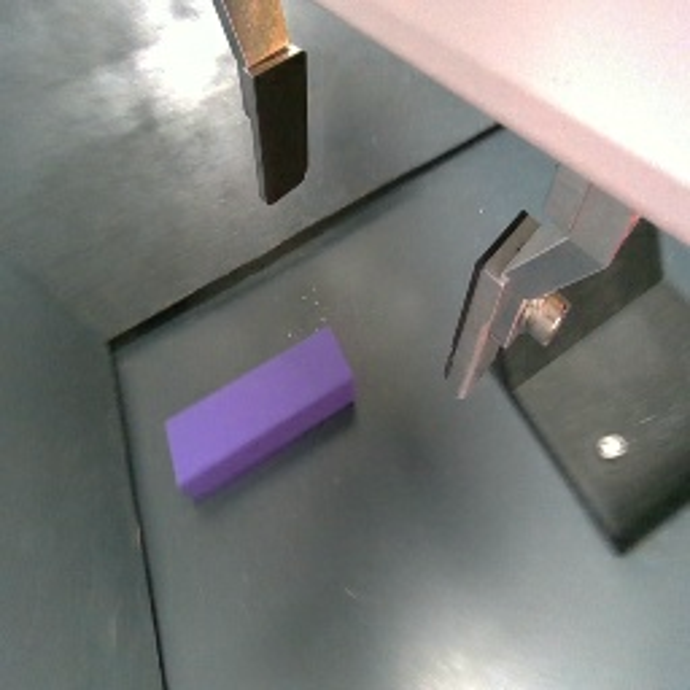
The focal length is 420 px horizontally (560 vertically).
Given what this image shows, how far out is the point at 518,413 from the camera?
235mm

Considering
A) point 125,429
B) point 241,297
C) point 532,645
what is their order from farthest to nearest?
point 241,297 > point 125,429 > point 532,645

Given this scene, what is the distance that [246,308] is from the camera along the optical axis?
286 millimetres

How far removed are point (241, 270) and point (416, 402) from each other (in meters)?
0.139

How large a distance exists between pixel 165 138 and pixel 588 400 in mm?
281

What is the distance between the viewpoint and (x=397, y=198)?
0.322m

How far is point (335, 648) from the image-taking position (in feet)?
0.631

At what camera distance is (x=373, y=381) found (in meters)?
0.253

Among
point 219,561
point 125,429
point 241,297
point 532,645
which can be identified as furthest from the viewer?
point 241,297

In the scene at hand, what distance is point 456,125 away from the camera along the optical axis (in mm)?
328

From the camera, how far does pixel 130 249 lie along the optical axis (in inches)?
10.68

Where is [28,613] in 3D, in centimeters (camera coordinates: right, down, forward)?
(-12.2, 7.9, 16.6)

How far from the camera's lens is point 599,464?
0.212 m

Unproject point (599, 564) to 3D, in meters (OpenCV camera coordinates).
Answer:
(0.125, 0.077, 0.198)

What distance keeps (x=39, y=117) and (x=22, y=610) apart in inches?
8.28

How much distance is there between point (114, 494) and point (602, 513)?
24.4cm

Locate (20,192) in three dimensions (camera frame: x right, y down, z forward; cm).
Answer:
(-19.2, -7.1, 25.3)

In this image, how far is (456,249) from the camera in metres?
0.294

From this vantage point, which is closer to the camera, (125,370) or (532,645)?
(532,645)

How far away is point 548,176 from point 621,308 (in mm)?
105

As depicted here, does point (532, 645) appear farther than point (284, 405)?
No

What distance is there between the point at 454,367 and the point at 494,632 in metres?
0.105

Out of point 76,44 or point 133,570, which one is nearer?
point 133,570
